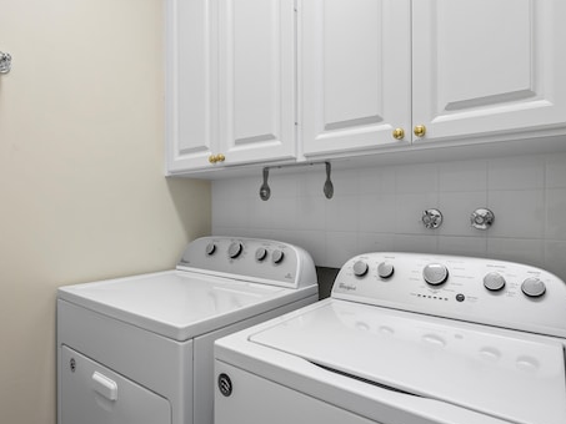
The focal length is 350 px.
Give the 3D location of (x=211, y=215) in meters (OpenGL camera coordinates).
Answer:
(-0.39, -0.02, -1.97)

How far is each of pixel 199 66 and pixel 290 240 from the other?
0.86 m

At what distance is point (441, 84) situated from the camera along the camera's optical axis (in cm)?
95

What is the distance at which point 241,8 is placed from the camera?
1379 millimetres

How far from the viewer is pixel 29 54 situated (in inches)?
52.4

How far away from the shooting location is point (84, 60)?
4.83 feet

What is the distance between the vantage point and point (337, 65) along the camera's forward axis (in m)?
1.14

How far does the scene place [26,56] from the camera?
52.2 inches

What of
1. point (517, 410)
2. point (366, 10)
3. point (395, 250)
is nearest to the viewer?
point (517, 410)

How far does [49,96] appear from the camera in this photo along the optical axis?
1.38 meters

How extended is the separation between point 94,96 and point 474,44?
141 cm

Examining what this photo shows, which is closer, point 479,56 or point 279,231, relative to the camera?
point 479,56

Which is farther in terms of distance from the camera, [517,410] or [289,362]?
[289,362]

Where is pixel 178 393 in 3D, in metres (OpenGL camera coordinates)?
(-0.27, -0.47, -0.90)

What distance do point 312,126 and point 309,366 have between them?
2.55ft

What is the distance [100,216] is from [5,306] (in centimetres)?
45

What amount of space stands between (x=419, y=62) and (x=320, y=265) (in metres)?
0.90

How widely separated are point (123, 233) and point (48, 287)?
1.13 feet

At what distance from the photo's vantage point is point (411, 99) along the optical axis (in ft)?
3.28

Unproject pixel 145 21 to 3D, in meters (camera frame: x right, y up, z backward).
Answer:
(-0.63, 0.88, -1.66)

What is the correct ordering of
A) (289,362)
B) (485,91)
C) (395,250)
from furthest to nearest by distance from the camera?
1. (395,250)
2. (485,91)
3. (289,362)

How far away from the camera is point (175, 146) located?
1663 mm

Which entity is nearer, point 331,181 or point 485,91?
point 485,91
